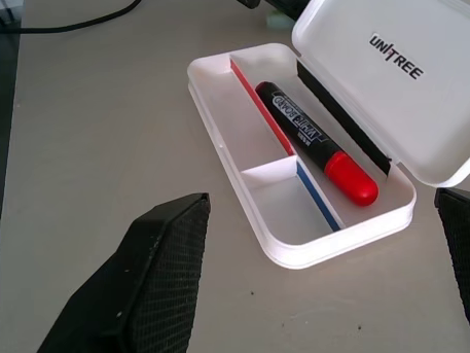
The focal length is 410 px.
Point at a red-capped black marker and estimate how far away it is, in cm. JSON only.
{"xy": [339, 167], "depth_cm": 23.4}
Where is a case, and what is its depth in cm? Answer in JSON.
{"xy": [407, 75], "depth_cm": 24.6}
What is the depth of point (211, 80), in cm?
31.8
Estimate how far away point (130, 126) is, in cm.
29.4
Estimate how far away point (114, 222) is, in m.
0.232
